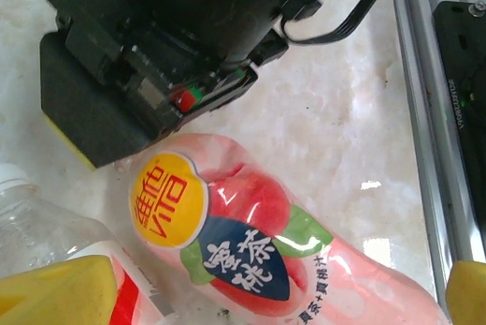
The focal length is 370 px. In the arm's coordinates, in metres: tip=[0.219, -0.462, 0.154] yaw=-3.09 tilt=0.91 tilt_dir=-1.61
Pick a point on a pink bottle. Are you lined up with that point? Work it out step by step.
Pink bottle: pixel (265, 261)
Going straight down, the gripper lands at: (263, 294)
Gap right in the picture ≈ 0.001 m
Gap up in the picture ≈ 0.013 m
Picture right, in the arm's axes = (cos(yaw), sin(yaw)) = (cos(-3.09), sin(-3.09)) = (-0.999, -0.052)
Picture up, in the arm's axes = (-sin(yaw), cos(yaw)) = (0.052, -0.999)
Move = gap right × picture right + gap up × picture up = 0.001 × (-0.999, -0.052) + 0.013 × (0.052, -0.999) = (0.000, -0.013) m
Target = tip + move = (0.219, -0.462) + (0.000, -0.013) = (0.219, -0.475) m
Distance to move = √(0.000² + (-0.013)²) = 0.013 m
Lined up (within 0.02 m)? 0.013 < 0.02, so yes
